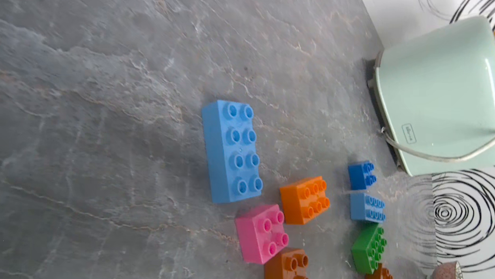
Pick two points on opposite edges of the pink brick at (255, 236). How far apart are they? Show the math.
Physical size ≈ 3.5 cm
Edge pixels: (239, 240), (283, 230)
Apparent size = √((283 - 239)² + (240 - 230)²) = 45 px
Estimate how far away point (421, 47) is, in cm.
42.0
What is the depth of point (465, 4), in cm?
51.6
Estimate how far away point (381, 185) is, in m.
0.450
